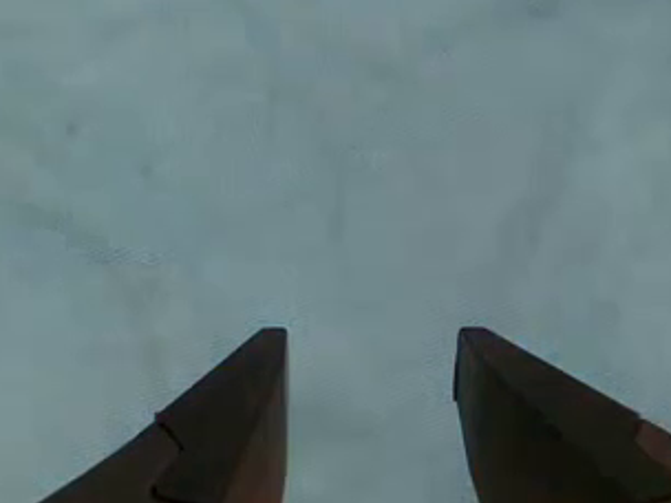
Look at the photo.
range to the spot at (84, 135)	18.5 cm
the spot at (32, 444) distance from lens	18.8 cm
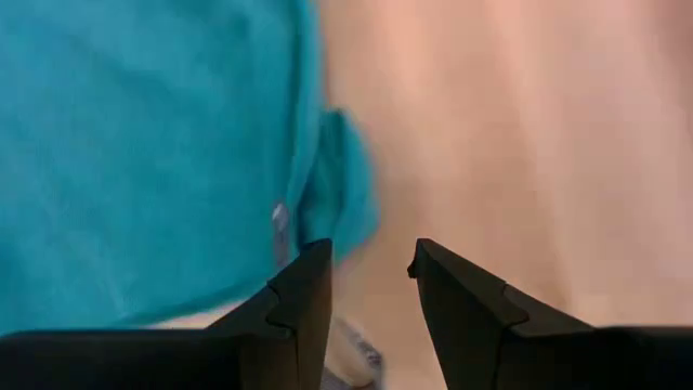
range to the spot at (341, 44)	16.8 cm
the spot at (423, 35) distance from lens	16.0 cm
